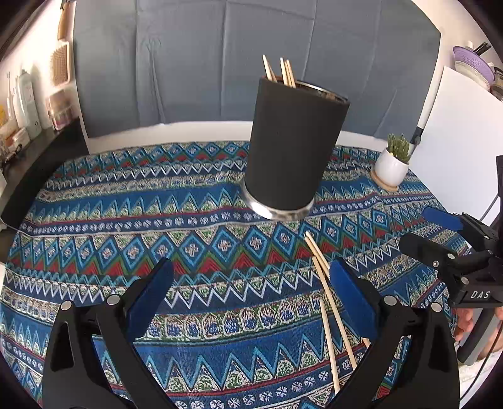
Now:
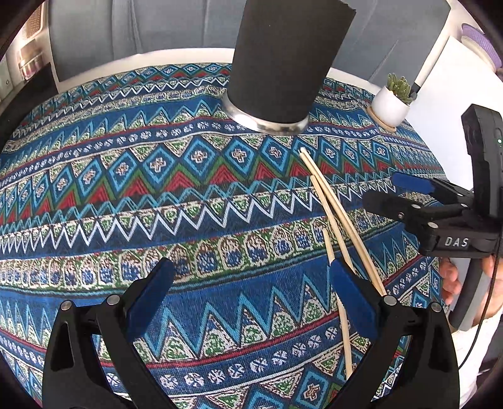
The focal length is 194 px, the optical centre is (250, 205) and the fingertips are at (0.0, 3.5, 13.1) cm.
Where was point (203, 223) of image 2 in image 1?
[229, 298]
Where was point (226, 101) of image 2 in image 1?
[244, 188]
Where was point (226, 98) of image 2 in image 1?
[244, 185]
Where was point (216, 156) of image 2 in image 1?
[238, 245]
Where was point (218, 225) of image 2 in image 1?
[239, 300]
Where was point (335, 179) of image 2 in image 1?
[334, 256]
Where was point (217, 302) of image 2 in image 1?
[238, 352]
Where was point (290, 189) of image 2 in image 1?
[295, 270]
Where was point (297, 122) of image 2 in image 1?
[304, 206]
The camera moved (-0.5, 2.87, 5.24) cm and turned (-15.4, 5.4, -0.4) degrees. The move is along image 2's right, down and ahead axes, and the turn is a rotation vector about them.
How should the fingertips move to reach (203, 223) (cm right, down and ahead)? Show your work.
Match in image 1: (229, 298)
Lens distortion: too large to triangulate
Estimated depth ≈ 13.4 cm
Right of the camera = (x - centre x) * depth / focal length = (203 - 250) * 13.4 / 194 = -3.2 cm
Down from the camera = (y - centre y) * depth / focal length = (223 - 205) * 13.4 / 194 = 1.2 cm
Offset = (right, down, depth) - fingertips = (-3.2, 1.2, 13.4) - (0.0, 3.5, 13.1) = (-3.2, -2.3, 0.3) cm
Between the fingers? no
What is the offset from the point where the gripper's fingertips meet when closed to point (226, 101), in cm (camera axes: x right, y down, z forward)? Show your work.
Match in image 1: (244, 188)
Lens distortion: too large to triangulate
Estimated depth ≈ 20.1 cm
Right of the camera ≈ -2.8 cm
Down from the camera ≈ -12.1 cm
Offset = (right, down, depth) - fingertips = (-2.8, -12.1, 20.1) - (0.0, 3.5, 13.1) = (-2.8, -15.6, 7.0) cm
Between the fingers? no
